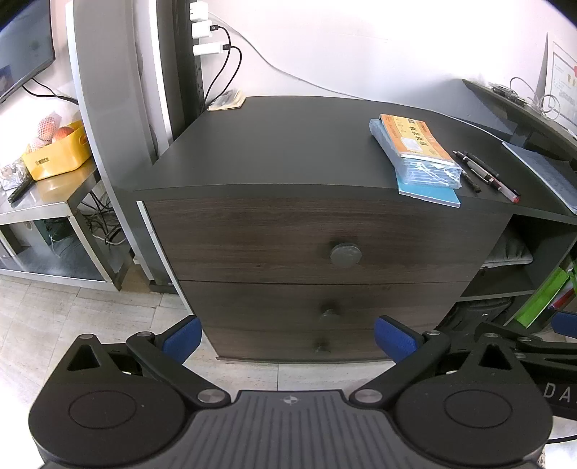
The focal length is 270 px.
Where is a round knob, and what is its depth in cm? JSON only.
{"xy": [346, 254], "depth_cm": 39.3}
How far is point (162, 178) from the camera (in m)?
0.34
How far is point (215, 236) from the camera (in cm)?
38.8
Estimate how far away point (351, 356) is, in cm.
70.6
